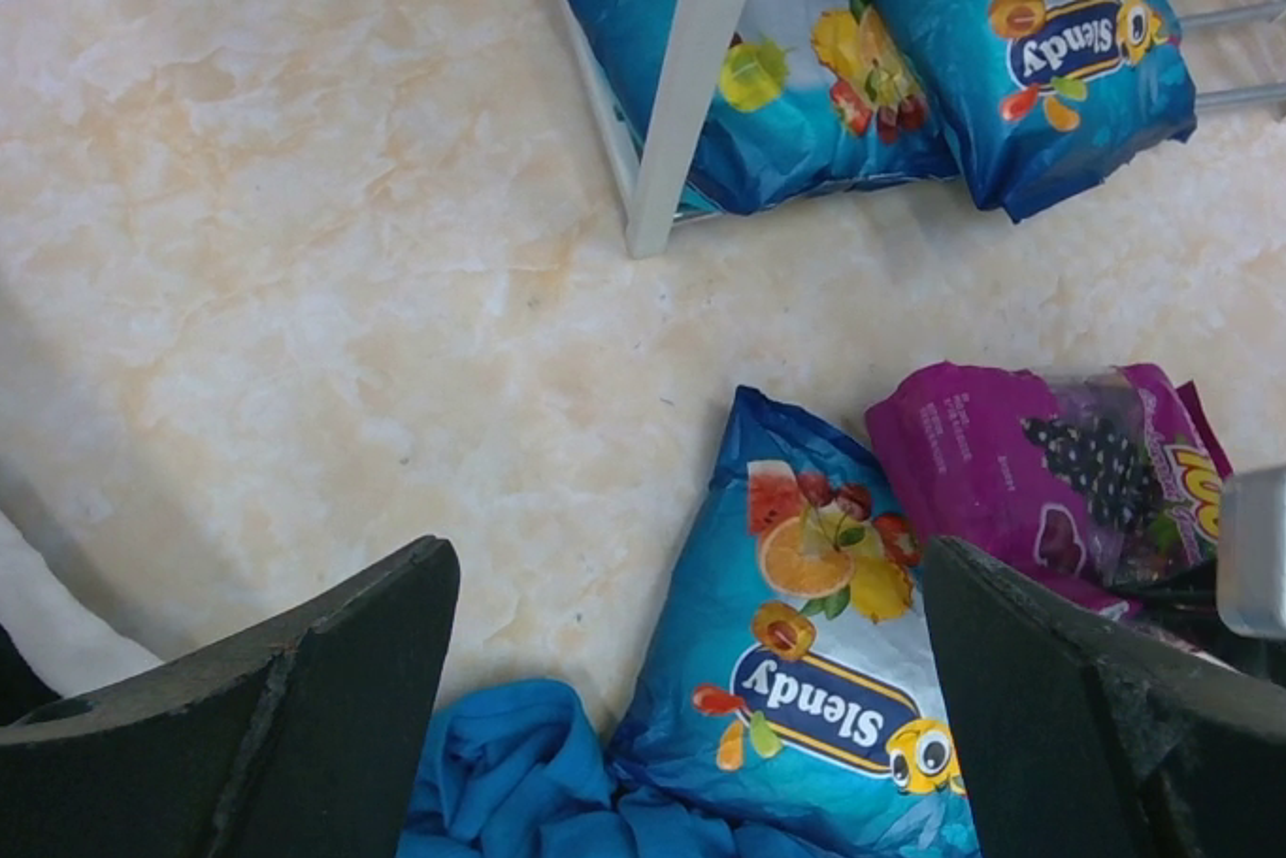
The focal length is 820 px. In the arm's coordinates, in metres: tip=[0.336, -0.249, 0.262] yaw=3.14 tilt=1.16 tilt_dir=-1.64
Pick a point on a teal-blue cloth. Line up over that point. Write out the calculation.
Teal-blue cloth: pixel (527, 830)
Where the gripper would land: (606, 638)
Error right in the picture ~ -0.031 m
Error up in the picture ~ -0.077 m
Picture right, in the arm's axes = (cos(yaw), sin(yaw)) = (cos(3.14), sin(3.14)) = (-1.000, 0.002)
Picture up, in the arm's axes = (-sin(yaw), cos(yaw)) = (-0.002, -1.000)
Move = error right * picture right + error up * picture up = -0.031 * (-1.000, 0.002) + (-0.077) * (-0.002, -1.000) = (0.031, 0.077) m
New position = tip + move = (0.336, -0.249) + (0.031, 0.077) = (0.367, -0.172) m
Length of the move = sqrt(0.031**2 + 0.077**2) = 0.083 m
Lined up already (within 0.02 m)? 0.083 >= 0.02, so no
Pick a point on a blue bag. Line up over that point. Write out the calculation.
Blue bag: pixel (783, 726)
Where the gripper would land: (606, 638)
Error right in the picture ~ 0.071 m
Error up in the picture ~ -0.037 m
Picture right, in the arm's axes = (cos(yaw), sin(yaw)) = (cos(3.14), sin(3.14)) = (-1.000, 0.002)
Picture up, in the arm's axes = (-sin(yaw), cos(yaw)) = (-0.002, -1.000)
Move = error right * picture right + error up * picture up = 0.071 * (-1.000, 0.002) + (-0.037) * (-0.002, -1.000) = (-0.071, 0.037) m
New position = tip + move = (0.336, -0.249) + (-0.071, 0.037) = (0.265, -0.212) m
Length of the move = sqrt((-0.071)**2 + 0.037**2) = 0.080 m
Lined up already (within 0.02 m)? 0.080 >= 0.02, so no
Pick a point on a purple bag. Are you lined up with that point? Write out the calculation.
Purple bag: pixel (1055, 470)
Where the gripper would land: (606, 638)
Error right in the picture ~ 0.189 m
Error up in the picture ~ 0.069 m
Picture right, in the arm's axes = (cos(yaw), sin(yaw)) = (cos(3.14), sin(3.14)) = (-1.000, 0.002)
Picture up, in the arm's axes = (-sin(yaw), cos(yaw)) = (-0.002, -1.000)
Move = error right * picture right + error up * picture up = 0.189 * (-1.000, 0.002) + 0.069 * (-0.002, -1.000) = (-0.189, -0.069) m
New position = tip + move = (0.336, -0.249) + (-0.189, -0.069) = (0.147, -0.318) m
Length of the move = sqrt((-0.189)**2 + (-0.069)**2) = 0.201 m
Lined up (within 0.02 m)? 0.201 >= 0.02, so no
